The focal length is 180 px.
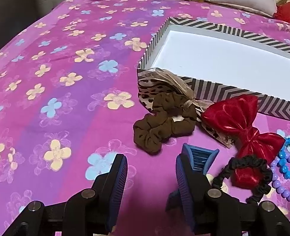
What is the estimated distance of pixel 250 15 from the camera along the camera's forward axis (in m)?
0.518

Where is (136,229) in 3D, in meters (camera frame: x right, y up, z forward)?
(-0.009, -0.107, 0.152)

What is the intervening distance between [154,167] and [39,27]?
2.023ft

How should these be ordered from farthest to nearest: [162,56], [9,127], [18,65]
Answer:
1. [18,65]
2. [162,56]
3. [9,127]

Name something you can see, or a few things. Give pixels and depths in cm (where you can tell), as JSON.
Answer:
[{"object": "zigzag-striped box", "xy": [250, 91]}, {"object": "red bow", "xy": [241, 123], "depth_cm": 18.2}, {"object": "brown scrunchie", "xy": [161, 125], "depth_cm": 20.1}, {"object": "black scrunchie", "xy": [247, 174], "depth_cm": 15.7}]

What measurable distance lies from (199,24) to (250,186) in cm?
35.5

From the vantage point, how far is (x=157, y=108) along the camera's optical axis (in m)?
0.217

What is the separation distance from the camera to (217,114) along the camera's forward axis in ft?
0.617

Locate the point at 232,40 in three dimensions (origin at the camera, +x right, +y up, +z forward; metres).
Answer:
(0.204, 0.179, 0.361)

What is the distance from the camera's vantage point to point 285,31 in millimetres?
445

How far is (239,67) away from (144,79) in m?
0.201

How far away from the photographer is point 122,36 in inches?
15.85

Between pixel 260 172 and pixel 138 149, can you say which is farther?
pixel 138 149

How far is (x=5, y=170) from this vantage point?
191 mm

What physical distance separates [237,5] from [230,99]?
2.673 ft

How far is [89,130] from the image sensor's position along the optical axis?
230mm

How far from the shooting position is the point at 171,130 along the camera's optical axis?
202mm

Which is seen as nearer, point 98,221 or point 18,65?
point 98,221
